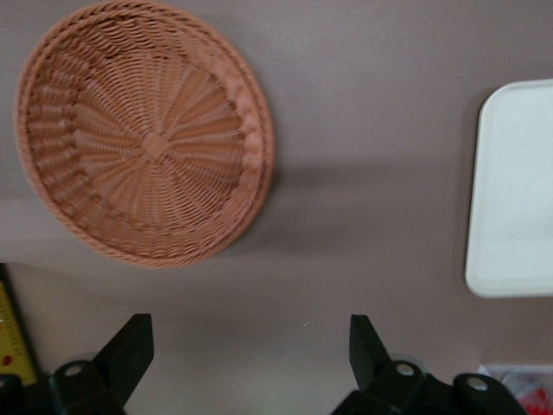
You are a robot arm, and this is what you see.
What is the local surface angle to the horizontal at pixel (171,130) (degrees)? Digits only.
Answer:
1
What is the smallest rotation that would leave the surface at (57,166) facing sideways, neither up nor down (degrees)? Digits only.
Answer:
30
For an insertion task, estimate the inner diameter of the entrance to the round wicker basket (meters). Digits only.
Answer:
0.27
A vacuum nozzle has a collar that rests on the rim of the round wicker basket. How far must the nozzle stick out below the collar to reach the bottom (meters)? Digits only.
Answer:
0.05
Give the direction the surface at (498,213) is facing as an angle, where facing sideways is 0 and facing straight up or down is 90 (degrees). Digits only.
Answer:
90
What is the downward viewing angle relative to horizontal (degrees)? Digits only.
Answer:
72
